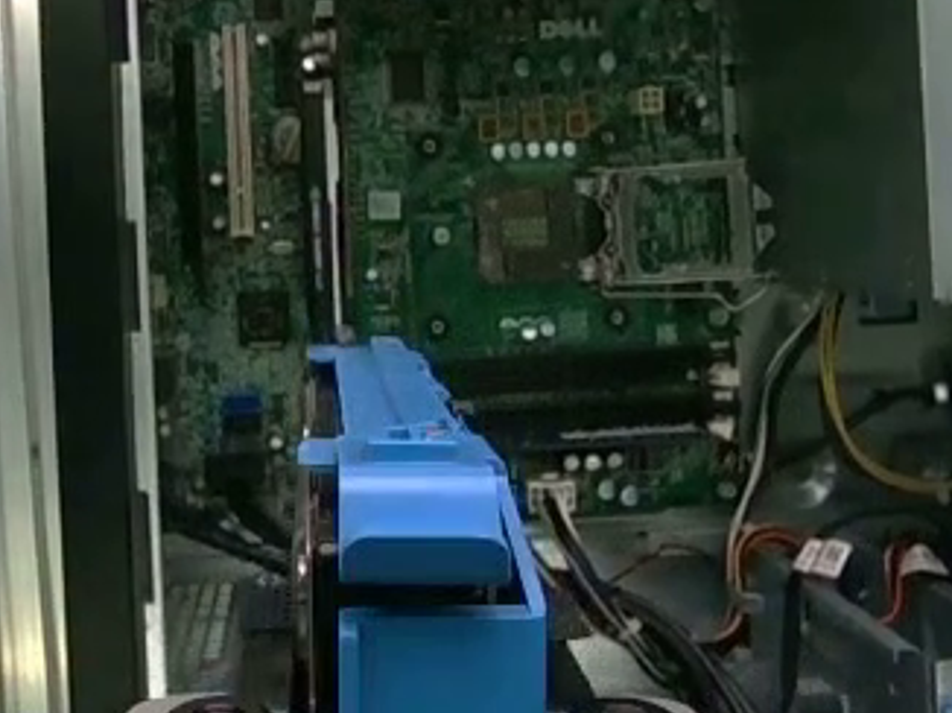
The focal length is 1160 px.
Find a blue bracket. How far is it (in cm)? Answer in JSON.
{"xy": [439, 673], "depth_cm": 12.0}
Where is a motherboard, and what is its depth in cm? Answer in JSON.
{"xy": [492, 176], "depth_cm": 48.0}
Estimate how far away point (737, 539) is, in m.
0.467
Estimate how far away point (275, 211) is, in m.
0.475
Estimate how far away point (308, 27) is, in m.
0.478
